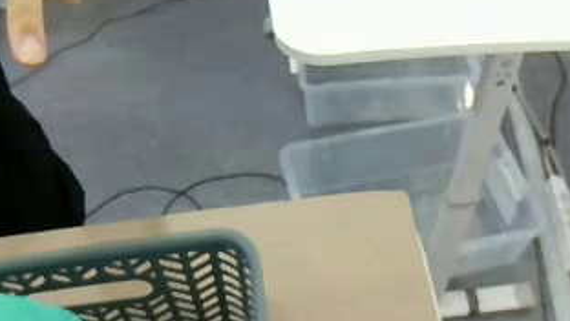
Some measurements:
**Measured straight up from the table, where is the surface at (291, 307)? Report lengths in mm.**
about 0 mm

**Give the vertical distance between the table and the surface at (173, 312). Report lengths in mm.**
about 49 mm

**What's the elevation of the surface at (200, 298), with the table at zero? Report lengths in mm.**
about 63 mm

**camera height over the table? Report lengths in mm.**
about 437 mm

